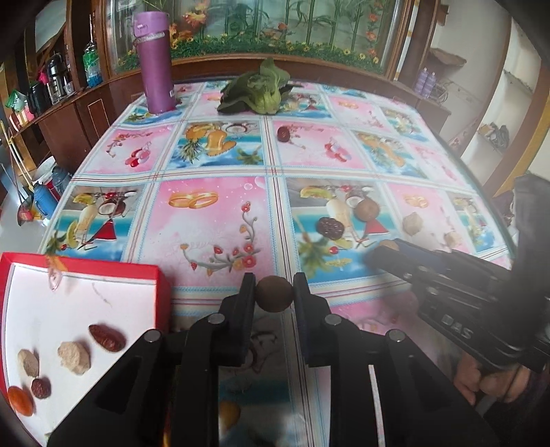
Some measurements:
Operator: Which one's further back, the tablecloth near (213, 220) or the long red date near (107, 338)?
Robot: tablecloth
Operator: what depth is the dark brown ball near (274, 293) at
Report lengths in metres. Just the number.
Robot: 0.104
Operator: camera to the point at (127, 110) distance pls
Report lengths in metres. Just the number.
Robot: 0.313
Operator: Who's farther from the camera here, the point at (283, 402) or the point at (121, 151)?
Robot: point at (121, 151)
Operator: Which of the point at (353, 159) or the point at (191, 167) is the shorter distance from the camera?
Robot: point at (191, 167)
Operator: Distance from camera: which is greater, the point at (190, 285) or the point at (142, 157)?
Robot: point at (142, 157)
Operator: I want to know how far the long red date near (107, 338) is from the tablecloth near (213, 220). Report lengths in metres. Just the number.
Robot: 0.142
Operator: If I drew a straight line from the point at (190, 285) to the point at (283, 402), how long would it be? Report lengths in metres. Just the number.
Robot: 0.115
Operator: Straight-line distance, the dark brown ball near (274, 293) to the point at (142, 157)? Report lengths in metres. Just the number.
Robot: 0.268
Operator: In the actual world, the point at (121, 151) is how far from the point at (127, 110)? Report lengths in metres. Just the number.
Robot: 0.157
